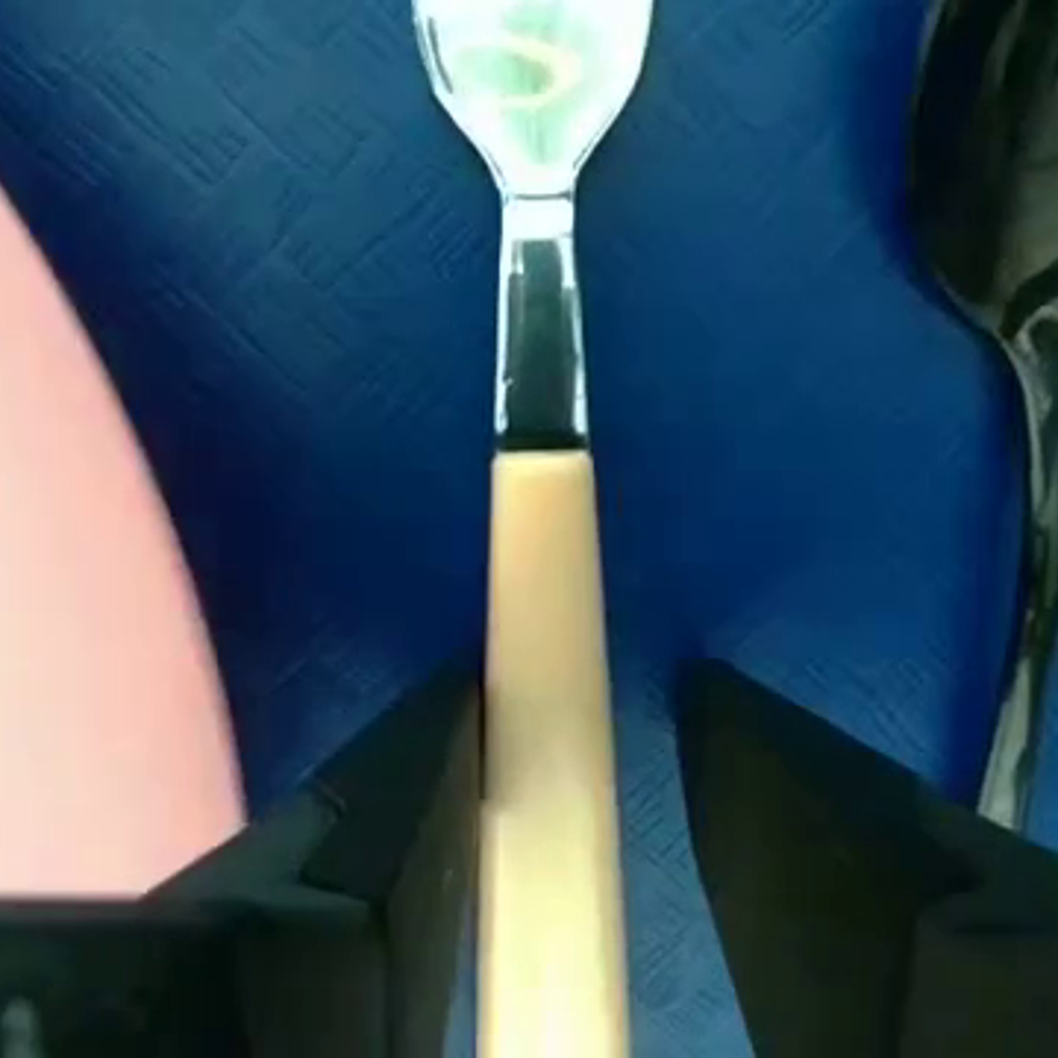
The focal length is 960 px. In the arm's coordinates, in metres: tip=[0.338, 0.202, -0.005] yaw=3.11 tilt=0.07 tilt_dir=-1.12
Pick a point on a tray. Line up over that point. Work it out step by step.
Tray: pixel (794, 442)
Going straight down, the gripper lands at: (590, 690)
Gap right in the image ≈ 0.020 m
Gap up in the image ≈ 0.029 m
Image right, in the arm's axes = (cos(yaw), sin(yaw)) = (cos(3.11), sin(3.11)) = (-1.000, 0.032)
Image up, in the arm's axes = (-sin(yaw), cos(yaw)) = (-0.032, -1.000)
Move = gap right * image right + gap up * image up = 0.020 * (-1.000, 0.032) + 0.029 * (-0.032, -1.000) = (-0.021, -0.028) m
New position = tip + move = (0.338, 0.202) + (-0.021, -0.028) = (0.317, 0.174) m
Length of the move = sqrt((-0.021)^2 + (-0.028)^2) = 0.035 m
Lined up before the move (within 0.02 m)? 0.035 >= 0.02, so no
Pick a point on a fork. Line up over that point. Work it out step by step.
Fork: pixel (545, 468)
Going straight down, the gripper lands at: (590, 690)
Gap right in the image ≈ -0.005 m
Gap up in the image ≈ 0.028 m
Image right, in the arm's axes = (cos(yaw), sin(yaw)) = (cos(3.11), sin(3.11)) = (-1.000, 0.032)
Image up, in the arm's axes = (-sin(yaw), cos(yaw)) = (-0.032, -1.000)
Move = gap right * image right + gap up * image up = -0.005 * (-1.000, 0.032) + 0.028 * (-0.032, -1.000) = (0.004, -0.028) m
New position = tip + move = (0.338, 0.202) + (0.004, -0.028) = (0.342, 0.174) m
Length of the move = sqrt(0.004^2 + (-0.028)^2) = 0.028 m
Lined up before the move (within 0.02 m)? 0.028 >= 0.02, so no
